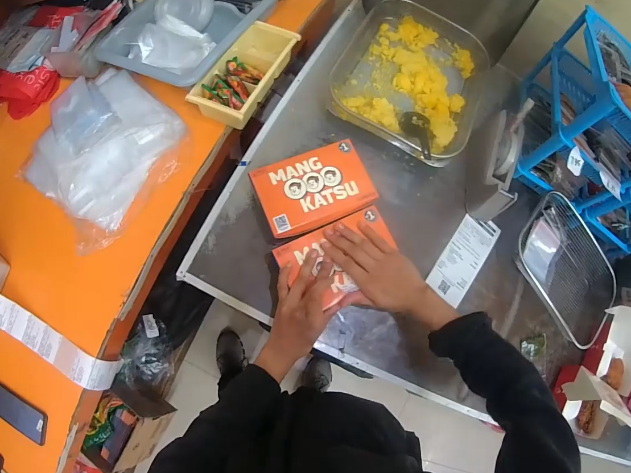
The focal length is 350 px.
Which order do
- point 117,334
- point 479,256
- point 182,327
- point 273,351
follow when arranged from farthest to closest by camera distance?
point 182,327, point 479,256, point 117,334, point 273,351

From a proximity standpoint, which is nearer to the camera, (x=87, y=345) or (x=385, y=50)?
(x=87, y=345)

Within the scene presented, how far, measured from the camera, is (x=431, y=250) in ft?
1.937

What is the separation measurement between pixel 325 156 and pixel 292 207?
0.330ft

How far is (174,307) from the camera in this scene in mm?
1091

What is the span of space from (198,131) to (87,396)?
0.542 metres

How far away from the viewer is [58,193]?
20.49 inches

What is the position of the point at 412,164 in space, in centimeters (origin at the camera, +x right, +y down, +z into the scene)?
(18.1, -13.3, 62.7)

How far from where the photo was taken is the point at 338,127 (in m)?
0.622

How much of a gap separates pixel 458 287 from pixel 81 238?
673mm

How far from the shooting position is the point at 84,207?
1.761 feet

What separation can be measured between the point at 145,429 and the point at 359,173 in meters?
0.884

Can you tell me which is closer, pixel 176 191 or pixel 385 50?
pixel 176 191

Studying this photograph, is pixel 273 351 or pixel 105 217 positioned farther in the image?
pixel 105 217

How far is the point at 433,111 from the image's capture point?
2.091 ft

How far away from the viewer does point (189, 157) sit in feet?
1.969

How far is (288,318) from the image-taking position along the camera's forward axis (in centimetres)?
46.0

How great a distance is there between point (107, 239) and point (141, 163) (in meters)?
0.149

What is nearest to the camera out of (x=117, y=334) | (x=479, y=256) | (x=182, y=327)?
(x=117, y=334)

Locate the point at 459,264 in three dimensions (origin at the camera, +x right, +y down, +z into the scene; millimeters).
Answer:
(257, 48, 588)

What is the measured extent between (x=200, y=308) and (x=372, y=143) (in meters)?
0.879

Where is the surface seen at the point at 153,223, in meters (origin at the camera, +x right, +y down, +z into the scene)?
(-0.272, -0.023, 0.549)

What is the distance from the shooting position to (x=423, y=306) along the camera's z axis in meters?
0.464
